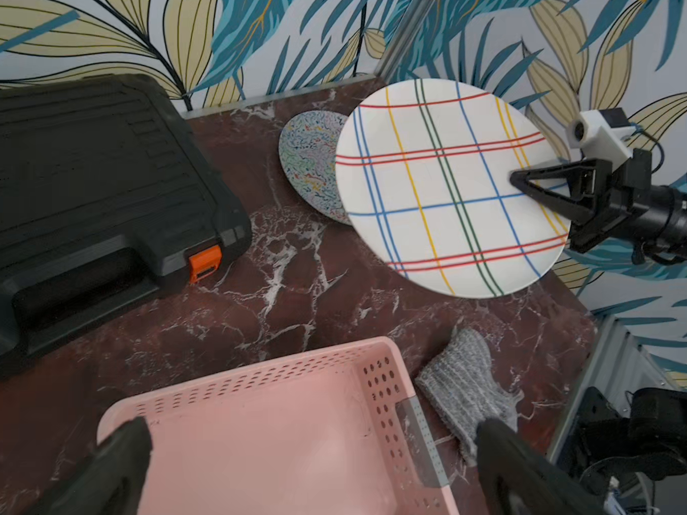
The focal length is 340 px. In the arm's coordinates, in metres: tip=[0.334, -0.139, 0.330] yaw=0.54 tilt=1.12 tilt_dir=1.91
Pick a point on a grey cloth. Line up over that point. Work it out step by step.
Grey cloth: pixel (455, 381)
Where the gripper would land: (193, 478)
Error right in the picture ≈ 0.318 m
Error up in the picture ≈ 0.103 m
Picture right, in the arm's axes = (cos(yaw), sin(yaw)) = (cos(0.54), sin(0.54)) = (0.858, 0.514)
Picture up, in the arm's axes = (-sin(yaw), cos(yaw)) = (-0.514, 0.858)
Move = error right * picture right + error up * picture up = 0.318 * (0.858, 0.514) + 0.103 * (-0.514, 0.858) = (0.220, 0.252) m
New position = tip + move = (0.334, -0.139) + (0.220, 0.252) = (0.554, 0.113) m
Distance to move = sqrt(0.220^2 + 0.252^2) = 0.335 m
Lined up before moving (within 0.02 m)? 0.335 >= 0.02, so no
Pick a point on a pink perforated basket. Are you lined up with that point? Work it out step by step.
Pink perforated basket: pixel (296, 453)
Where the gripper would land: (193, 478)
Error right in the picture ≈ 0.106 m
Error up in the picture ≈ 0.023 m
Picture right, in the arm's axes = (cos(yaw), sin(yaw)) = (cos(0.54), sin(0.54)) = (0.858, 0.514)
Picture up, in the arm's axes = (-sin(yaw), cos(yaw)) = (-0.514, 0.858)
Move = error right * picture right + error up * picture up = 0.106 * (0.858, 0.514) + 0.023 * (-0.514, 0.858) = (0.079, 0.074) m
New position = tip + move = (0.334, -0.139) + (0.079, 0.074) = (0.413, -0.065) m
Distance to move = sqrt(0.079^2 + 0.074^2) = 0.108 m
Lined up (within 0.02 m)? 0.108 >= 0.02, so no
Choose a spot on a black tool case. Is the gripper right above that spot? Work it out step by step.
Black tool case: pixel (22, 210)
Where the gripper would land: (193, 478)
Error right in the picture ≈ -0.201 m
Error up in the picture ≈ 0.195 m
Picture right, in the arm's axes = (cos(yaw), sin(yaw)) = (cos(0.54), sin(0.54)) = (0.858, 0.514)
Picture up, in the arm's axes = (-sin(yaw), cos(yaw)) = (-0.514, 0.858)
Move = error right * picture right + error up * picture up = -0.201 * (0.858, 0.514) + 0.195 * (-0.514, 0.858) = (-0.273, 0.064) m
New position = tip + move = (0.334, -0.139) + (-0.273, 0.064) = (0.061, -0.075) m
Distance to move = sqrt((-0.273)^2 + 0.064^2) = 0.280 m
Lined up (within 0.02 m)? 0.280 >= 0.02, so no
